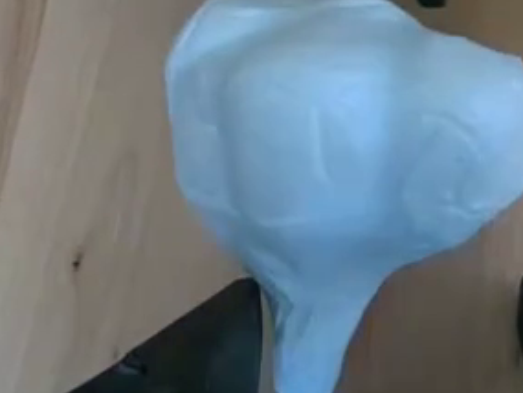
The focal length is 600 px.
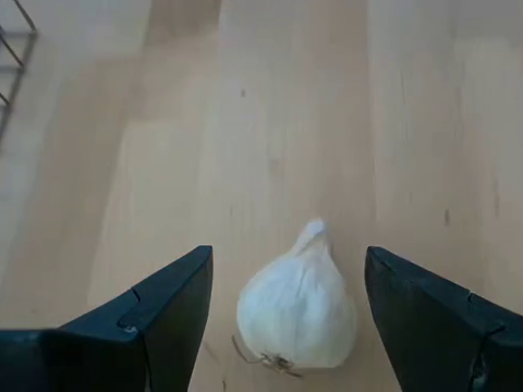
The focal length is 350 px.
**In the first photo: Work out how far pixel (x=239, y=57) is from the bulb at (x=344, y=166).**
Just about 2.0 centimeters.

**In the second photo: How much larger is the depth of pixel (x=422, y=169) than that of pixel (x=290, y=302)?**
4.5 centimeters, approximately.

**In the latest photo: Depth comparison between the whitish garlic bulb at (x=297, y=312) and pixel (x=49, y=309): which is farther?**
Pixel (x=49, y=309) is the more distant one.

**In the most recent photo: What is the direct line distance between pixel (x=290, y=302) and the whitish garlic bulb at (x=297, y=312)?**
About 0.5 centimeters, straight-line.

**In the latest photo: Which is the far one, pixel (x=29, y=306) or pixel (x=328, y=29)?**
Pixel (x=328, y=29) is further away.

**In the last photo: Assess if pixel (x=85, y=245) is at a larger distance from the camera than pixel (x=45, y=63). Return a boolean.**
false

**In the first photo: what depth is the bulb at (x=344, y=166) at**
Roughly 7.5 centimeters.

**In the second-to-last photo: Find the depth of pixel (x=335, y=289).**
9.0 centimeters or so.

